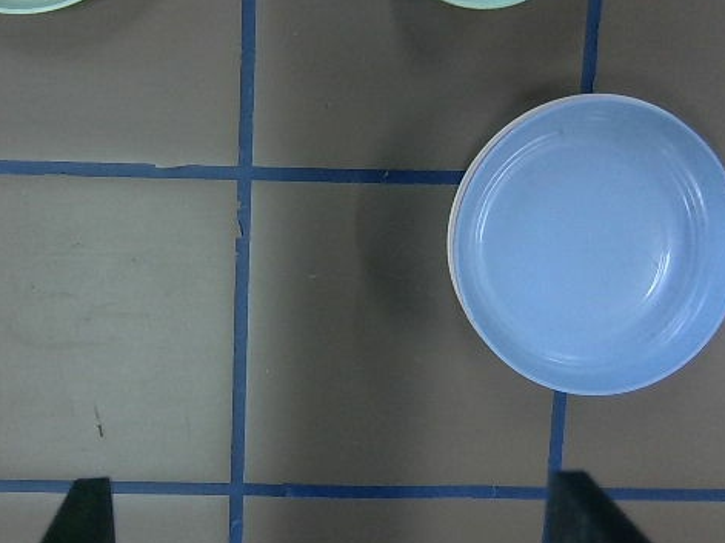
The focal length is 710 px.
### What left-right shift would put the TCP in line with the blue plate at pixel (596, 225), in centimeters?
right 22.3 centimeters

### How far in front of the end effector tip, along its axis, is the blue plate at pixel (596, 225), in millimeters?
357 millimeters

